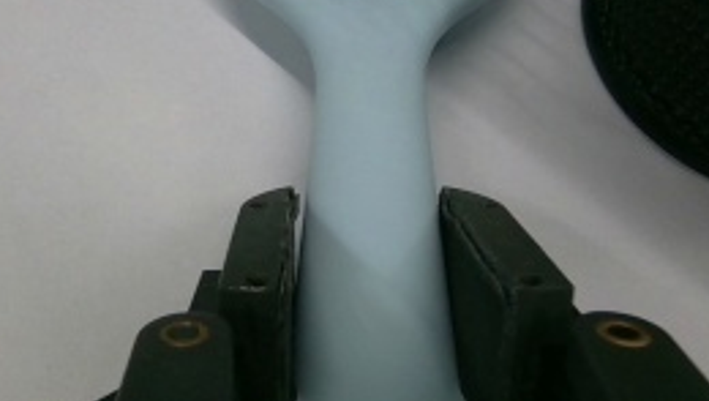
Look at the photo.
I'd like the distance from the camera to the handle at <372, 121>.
Approx. 3.5 inches
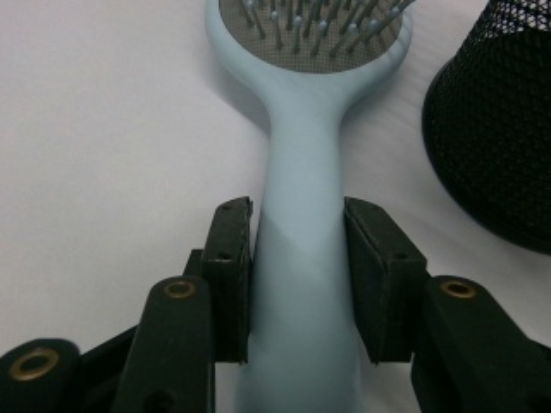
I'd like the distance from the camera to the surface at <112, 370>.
Approx. 2.4 inches
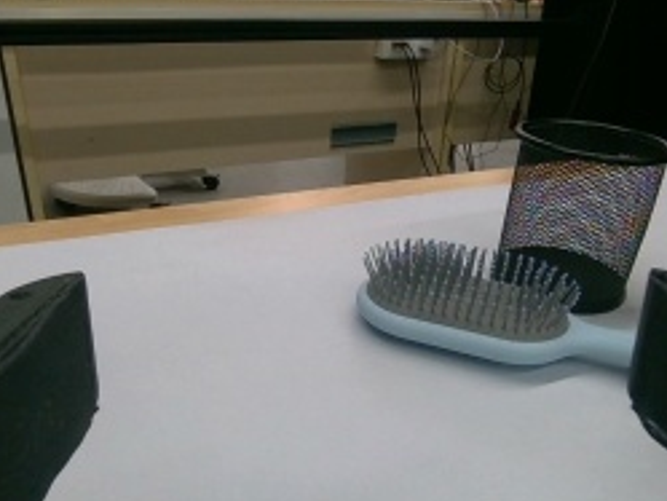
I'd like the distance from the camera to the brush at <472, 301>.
Approx. 12.7 inches
